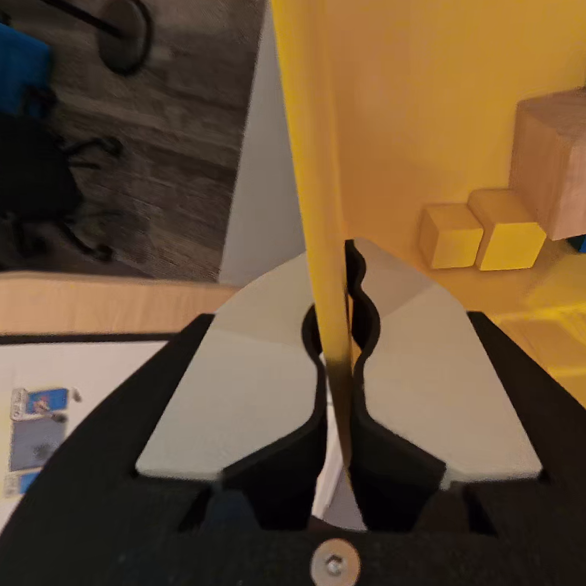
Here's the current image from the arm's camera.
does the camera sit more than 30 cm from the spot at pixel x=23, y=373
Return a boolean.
False
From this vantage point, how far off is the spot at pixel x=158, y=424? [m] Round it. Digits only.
0.07
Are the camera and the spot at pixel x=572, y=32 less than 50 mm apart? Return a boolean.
False
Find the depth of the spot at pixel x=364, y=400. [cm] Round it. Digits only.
7
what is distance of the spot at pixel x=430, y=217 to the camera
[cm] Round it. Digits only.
17
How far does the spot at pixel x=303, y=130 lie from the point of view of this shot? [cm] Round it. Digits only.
7
